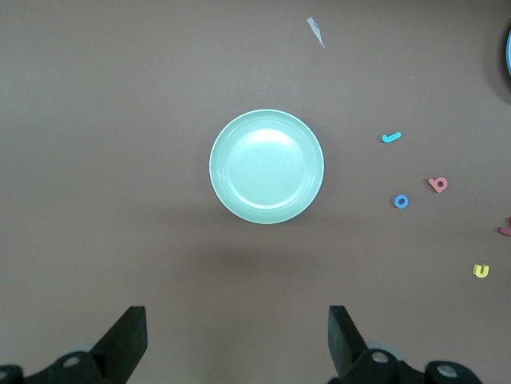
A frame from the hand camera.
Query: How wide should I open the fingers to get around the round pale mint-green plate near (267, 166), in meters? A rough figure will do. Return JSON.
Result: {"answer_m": 0.20}
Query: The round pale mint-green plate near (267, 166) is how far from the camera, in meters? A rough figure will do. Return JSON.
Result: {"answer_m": 0.55}
